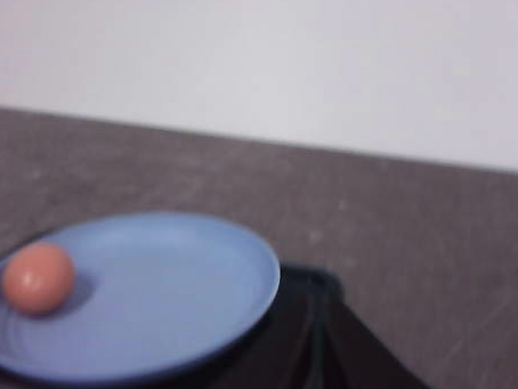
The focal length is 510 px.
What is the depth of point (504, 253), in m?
0.497
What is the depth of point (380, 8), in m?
0.673
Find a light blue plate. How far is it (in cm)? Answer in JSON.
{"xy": [172, 286], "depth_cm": 38.6}
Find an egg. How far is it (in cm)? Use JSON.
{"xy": [38, 278], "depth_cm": 33.2}
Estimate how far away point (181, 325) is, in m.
0.348
